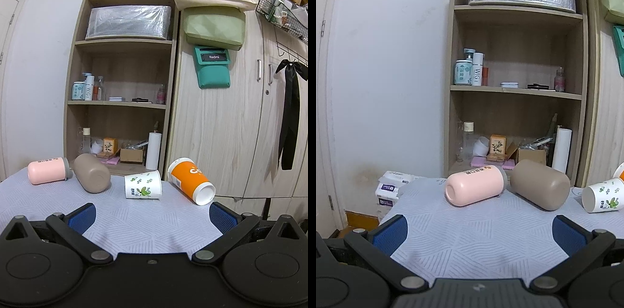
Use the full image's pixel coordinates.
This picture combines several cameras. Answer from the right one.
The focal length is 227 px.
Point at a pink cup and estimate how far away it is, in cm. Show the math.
Pixel: (475, 186)
Endpoints: (444, 193), (506, 177)
Size in the image = √((506 - 444)² + (193 - 177)²) = 64 px
True size ≈ 12.4 cm
Depth = focal length × true size / size in the image = 227 × 12.4 / 64 = 44.0 cm
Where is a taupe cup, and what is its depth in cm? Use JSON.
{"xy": [540, 185], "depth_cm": 39.8}
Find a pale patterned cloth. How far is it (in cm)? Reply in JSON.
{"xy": [475, 244], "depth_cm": 30.6}
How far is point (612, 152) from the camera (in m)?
0.675
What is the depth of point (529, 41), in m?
0.901
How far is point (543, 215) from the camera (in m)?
0.390
